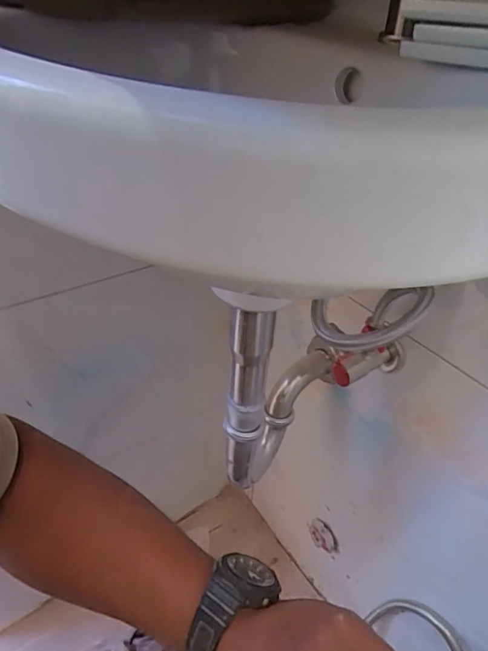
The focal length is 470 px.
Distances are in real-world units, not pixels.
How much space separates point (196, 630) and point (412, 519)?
0.392 meters

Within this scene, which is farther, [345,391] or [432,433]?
[345,391]

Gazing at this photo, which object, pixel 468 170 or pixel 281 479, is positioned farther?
pixel 281 479

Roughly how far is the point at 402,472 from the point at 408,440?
0.207ft

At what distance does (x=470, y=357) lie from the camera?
0.433 m

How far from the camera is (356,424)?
2.011ft

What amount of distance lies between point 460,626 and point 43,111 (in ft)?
2.225

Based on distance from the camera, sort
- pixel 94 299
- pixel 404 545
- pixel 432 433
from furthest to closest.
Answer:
pixel 404 545 > pixel 94 299 > pixel 432 433

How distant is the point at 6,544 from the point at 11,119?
0.300 meters

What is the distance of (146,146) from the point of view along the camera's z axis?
0.133m

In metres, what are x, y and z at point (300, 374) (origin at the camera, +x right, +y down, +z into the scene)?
(0.069, 0.059, 0.571)

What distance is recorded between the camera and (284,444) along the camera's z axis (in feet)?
2.523

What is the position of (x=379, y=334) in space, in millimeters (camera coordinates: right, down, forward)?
(96, 7, 333)

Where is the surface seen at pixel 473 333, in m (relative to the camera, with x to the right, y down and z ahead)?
(0.208, 0.007, 0.428)

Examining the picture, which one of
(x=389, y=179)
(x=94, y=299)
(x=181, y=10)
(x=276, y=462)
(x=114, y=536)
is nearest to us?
(x=389, y=179)

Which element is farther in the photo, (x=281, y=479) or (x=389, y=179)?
(x=281, y=479)

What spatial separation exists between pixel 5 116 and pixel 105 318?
1.474ft

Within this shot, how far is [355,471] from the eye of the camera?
2.171 ft

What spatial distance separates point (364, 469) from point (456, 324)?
286 millimetres

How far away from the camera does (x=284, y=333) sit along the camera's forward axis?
2.101 ft

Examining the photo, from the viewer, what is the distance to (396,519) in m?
0.618

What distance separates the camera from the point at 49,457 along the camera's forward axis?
1.175ft

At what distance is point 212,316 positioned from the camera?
0.589m
